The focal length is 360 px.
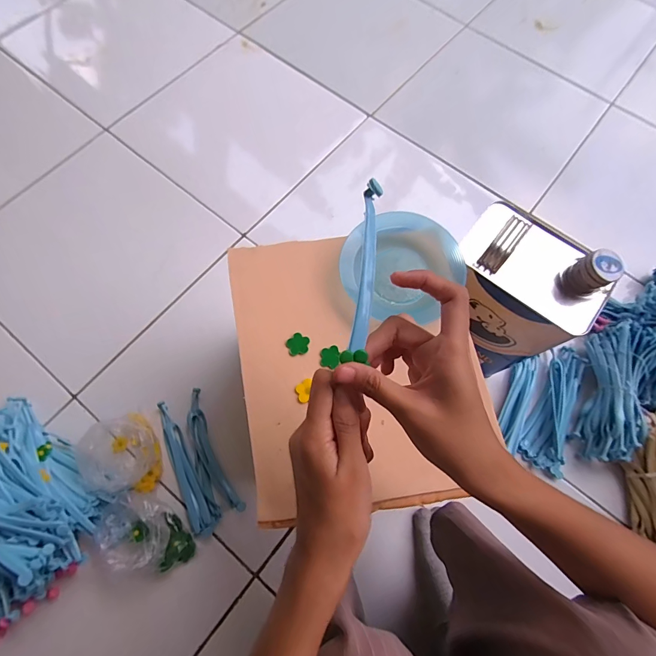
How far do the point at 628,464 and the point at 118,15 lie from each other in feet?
4.512

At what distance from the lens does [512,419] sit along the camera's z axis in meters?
0.580

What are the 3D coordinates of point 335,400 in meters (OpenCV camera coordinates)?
(0.005, 0.046, 0.232)

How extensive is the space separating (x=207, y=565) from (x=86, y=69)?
103.1 centimetres

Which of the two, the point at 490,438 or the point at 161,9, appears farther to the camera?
the point at 161,9

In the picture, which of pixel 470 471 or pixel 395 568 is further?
pixel 395 568

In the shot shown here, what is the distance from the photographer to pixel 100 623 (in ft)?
1.648

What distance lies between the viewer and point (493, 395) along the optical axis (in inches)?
23.23

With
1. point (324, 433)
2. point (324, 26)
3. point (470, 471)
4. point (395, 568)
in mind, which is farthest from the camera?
point (324, 26)

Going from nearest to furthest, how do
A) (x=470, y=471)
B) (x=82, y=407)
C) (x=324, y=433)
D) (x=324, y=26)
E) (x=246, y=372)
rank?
(x=470, y=471) → (x=324, y=433) → (x=246, y=372) → (x=82, y=407) → (x=324, y=26)

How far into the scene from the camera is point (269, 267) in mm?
398

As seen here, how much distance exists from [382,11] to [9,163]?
98.9cm

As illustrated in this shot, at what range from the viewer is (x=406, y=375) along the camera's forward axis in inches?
10.46

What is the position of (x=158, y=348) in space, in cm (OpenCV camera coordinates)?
(-29.9, 3.5, 64.2)

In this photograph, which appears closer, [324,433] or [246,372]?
[324,433]

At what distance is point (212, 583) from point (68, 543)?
19.7 centimetres

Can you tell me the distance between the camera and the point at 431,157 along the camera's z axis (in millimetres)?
727

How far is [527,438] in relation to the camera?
1.864 feet

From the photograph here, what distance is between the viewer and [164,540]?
477 mm

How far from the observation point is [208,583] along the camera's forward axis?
519 mm

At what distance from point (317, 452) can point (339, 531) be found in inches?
1.82

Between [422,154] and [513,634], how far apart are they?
739 millimetres

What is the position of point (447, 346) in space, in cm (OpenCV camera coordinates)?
(6.9, 1.1, 21.0)
